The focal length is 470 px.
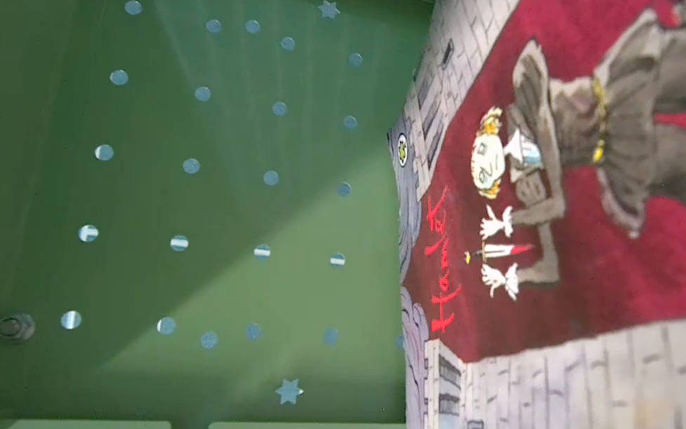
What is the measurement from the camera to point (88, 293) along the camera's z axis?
0.199 m

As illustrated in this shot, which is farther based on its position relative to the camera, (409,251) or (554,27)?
(409,251)

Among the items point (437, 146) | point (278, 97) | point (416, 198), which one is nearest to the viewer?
point (437, 146)

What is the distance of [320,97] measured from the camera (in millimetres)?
229

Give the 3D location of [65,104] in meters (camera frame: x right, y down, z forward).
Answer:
(-0.101, -0.037, 0.219)

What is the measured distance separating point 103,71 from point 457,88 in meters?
0.153

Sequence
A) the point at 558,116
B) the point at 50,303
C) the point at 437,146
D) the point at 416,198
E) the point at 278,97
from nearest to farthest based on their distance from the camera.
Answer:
the point at 558,116 → the point at 437,146 → the point at 416,198 → the point at 50,303 → the point at 278,97

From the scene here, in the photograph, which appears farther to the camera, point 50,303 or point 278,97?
point 278,97

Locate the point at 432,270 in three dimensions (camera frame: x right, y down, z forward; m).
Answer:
(0.031, 0.018, 0.154)

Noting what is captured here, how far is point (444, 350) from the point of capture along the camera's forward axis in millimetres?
141

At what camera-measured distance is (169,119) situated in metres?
0.221

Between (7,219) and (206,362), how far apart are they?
77mm

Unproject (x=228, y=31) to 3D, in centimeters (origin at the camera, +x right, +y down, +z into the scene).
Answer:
(-4.5, -7.3, 23.4)

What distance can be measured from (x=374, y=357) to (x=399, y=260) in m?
0.040

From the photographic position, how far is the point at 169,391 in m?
0.190

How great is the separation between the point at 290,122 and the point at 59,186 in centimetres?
8.7

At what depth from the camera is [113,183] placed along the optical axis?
0.695 feet

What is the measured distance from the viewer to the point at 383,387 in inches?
7.62

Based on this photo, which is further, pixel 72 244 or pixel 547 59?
pixel 72 244

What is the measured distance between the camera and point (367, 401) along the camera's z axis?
0.629 ft

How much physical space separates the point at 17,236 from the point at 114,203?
0.099 feet

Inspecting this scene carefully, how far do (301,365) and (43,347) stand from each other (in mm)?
86

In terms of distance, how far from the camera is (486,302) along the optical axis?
0.370ft
